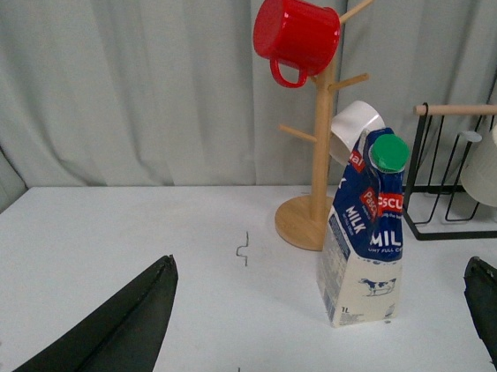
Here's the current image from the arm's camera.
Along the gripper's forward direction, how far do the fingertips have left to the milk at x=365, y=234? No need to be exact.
Approx. 7 inches.
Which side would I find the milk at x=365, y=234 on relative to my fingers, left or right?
Right.
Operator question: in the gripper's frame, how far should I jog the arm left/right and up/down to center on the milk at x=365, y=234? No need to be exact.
Right: 3 inches; down: 5 inches.
